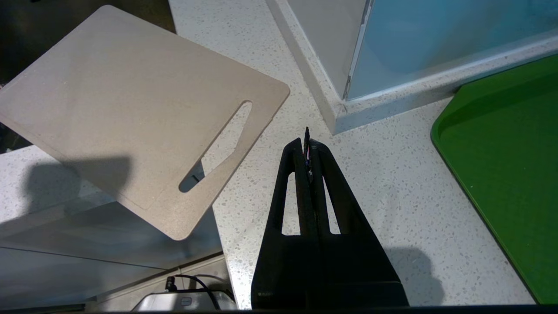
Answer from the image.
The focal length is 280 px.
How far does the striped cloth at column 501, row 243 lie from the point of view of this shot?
This photo doesn't show any striped cloth.

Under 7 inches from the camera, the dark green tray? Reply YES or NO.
NO

